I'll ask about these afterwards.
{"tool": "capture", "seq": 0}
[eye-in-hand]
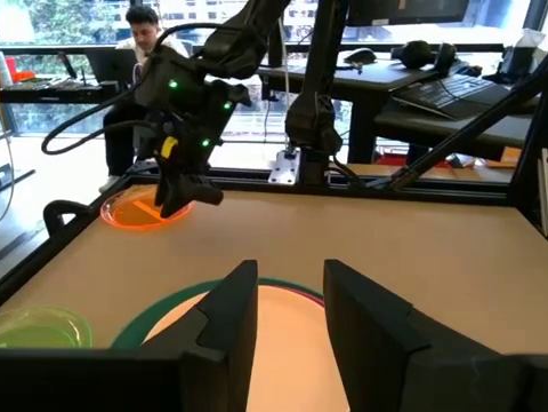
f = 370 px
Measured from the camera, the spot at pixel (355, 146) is 100.3 cm away.
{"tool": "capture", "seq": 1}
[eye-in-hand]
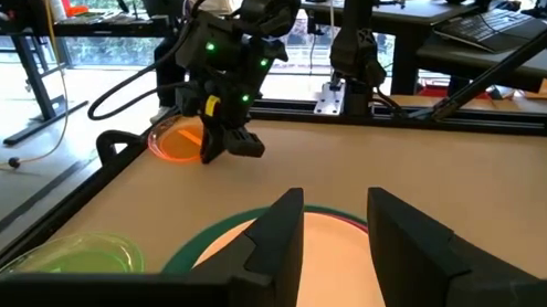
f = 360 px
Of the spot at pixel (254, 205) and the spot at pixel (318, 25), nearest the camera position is the spot at pixel (254, 205).
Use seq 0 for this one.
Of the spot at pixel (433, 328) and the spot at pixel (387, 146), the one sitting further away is the spot at pixel (387, 146).
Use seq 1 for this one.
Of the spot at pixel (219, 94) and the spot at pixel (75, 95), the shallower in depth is the spot at pixel (219, 94).
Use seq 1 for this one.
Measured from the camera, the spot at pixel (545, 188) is 47.6 cm away.
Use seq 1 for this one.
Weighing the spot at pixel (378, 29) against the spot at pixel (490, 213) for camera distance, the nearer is the spot at pixel (490, 213).
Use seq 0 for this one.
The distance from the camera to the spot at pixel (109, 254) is 51.6 cm.
